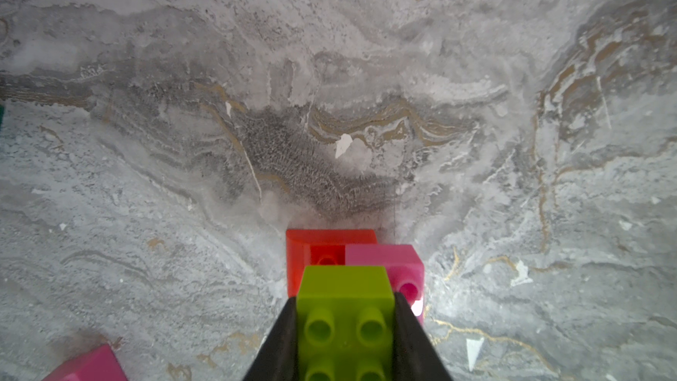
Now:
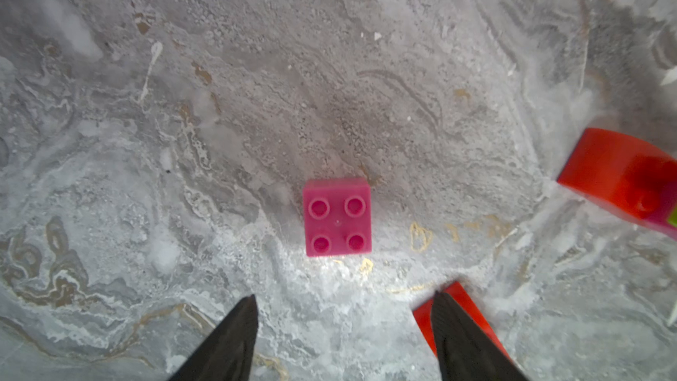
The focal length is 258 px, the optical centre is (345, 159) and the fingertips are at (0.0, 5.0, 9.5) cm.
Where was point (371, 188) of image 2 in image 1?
[117, 350]
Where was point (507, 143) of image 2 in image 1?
[217, 267]
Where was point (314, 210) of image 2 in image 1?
out of view
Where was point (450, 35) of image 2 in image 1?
[121, 200]
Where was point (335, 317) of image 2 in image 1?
out of view
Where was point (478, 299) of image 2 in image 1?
out of view
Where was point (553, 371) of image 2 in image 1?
out of view
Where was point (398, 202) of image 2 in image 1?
[147, 353]
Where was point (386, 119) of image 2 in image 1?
[102, 289]
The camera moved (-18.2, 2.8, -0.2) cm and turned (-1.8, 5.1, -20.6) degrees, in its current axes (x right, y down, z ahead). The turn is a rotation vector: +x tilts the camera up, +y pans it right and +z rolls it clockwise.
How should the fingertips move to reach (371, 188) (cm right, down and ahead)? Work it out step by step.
Match in image 1: (117, 350)
Lens distortion: small
Corrected for the turn = (117, 350) rotated by (1.8, -5.1, 20.6) degrees = (20, 253)
Shift in x = 20 - 371 = -351 px
Pixels from centre = 20 - 345 = -325 px
Depth = (focal length * move right - pixels from centre * move ahead) / shift = (258 * (-18.2) - (-325) * (-0.2)) / (-351) = (-4695.6 - 65) / (-351) = -4760.6 / (-351) = 13.6 cm
Right of the camera = (x - centre x) * depth / focal length = (371 - 345) * 13.6 / 258 = 1.4 cm
Down from the camera = (y - centre y) * depth / focal length = (188 - 159) * 13.6 / 258 = 1.5 cm
From the fingertips = (right, down, depth) - fingertips = (1.4, 1.5, 13.6) - (0.0, 5.0, 9.5) = (1.4, -3.5, 4.1) cm
Between the fingers? no
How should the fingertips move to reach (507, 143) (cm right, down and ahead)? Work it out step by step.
Match in image 1: (217, 267)
Lens distortion: small
Corrected for the turn = (217, 267) rotated by (1.8, -5.1, 20.6) degrees = (158, 205)
Shift in x = 158 - 507 = -349 px
Pixels from centre = 158 - 345 = -187 px
Depth = (focal length * move right - pixels from centre * move ahead) / shift = (258 * (-18.2) - (-187) * (-0.2)) / (-349) = (-4695.6 - 37.4) / (-349) = -4733 / (-349) = 13.6 cm
Right of the camera = (x - centre x) * depth / focal length = (507 - 345) * 13.6 / 258 = 8.5 cm
Down from the camera = (y - centre y) * depth / focal length = (143 - 159) * 13.6 / 258 = -0.8 cm
From the fingertips = (right, down, depth) - fingertips = (8.5, -0.8, 13.6) - (0.0, 5.0, 9.5) = (8.5, -5.8, 4.1) cm
Between the fingers? no
